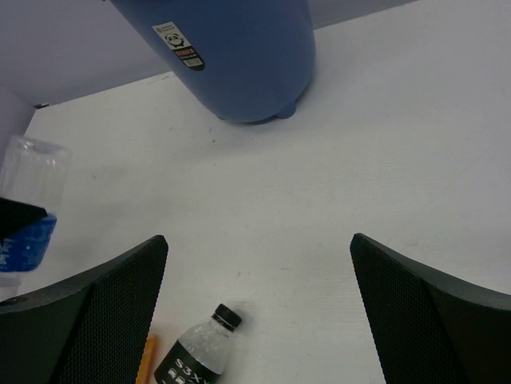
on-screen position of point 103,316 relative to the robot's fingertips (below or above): Below
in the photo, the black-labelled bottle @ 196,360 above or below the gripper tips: Below
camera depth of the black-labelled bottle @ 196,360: 0.326 m
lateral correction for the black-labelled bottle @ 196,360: Left
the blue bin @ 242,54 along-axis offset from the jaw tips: 0.271 m
